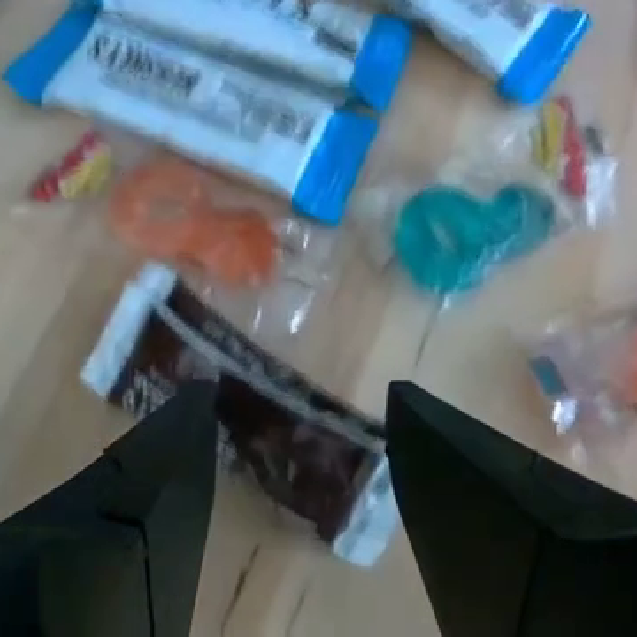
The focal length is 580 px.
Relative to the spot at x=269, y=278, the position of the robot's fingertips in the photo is lower.
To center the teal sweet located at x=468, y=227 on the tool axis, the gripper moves 0.04 m right and 0.03 m up.
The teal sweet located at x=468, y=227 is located 0.06 m from the end effector's fingertips.
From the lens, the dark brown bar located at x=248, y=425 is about 0.12 m away.
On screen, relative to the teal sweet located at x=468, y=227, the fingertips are lower.
